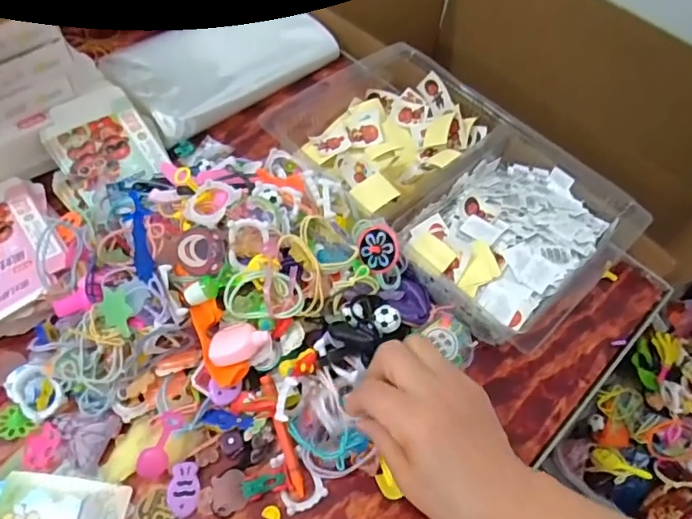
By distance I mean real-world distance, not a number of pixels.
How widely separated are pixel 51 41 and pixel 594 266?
52.7 centimetres

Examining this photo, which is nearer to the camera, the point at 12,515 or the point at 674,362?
the point at 12,515

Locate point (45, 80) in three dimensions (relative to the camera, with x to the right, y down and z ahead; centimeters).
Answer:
(-27.3, -16.3, 48.1)

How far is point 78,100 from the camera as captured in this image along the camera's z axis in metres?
0.51

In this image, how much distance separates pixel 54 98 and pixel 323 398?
0.38 meters

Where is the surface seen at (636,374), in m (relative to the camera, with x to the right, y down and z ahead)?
(0.362, 0.144, 0.660)

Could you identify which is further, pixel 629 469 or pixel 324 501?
pixel 629 469

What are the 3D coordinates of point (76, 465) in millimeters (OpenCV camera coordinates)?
(-192, 147, 377)

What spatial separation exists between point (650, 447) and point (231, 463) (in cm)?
49.6

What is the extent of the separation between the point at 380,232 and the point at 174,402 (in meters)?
0.21

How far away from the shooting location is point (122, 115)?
51.2 centimetres

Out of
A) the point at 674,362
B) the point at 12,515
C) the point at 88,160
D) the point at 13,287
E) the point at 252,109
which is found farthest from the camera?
the point at 674,362

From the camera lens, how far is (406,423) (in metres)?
0.31

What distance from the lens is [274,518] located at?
37.0cm

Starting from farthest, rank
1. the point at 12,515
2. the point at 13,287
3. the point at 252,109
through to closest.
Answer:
1. the point at 252,109
2. the point at 13,287
3. the point at 12,515

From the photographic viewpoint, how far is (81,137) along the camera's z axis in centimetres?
49.1

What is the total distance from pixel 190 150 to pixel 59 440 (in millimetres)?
298

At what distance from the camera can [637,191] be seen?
1.01 metres

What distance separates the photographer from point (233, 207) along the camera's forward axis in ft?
1.41

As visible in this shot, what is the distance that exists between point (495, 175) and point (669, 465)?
38.5 cm

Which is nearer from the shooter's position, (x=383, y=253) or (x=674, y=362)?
(x=383, y=253)

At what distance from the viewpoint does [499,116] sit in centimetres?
55.1

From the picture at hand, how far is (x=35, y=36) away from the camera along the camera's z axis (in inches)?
17.40
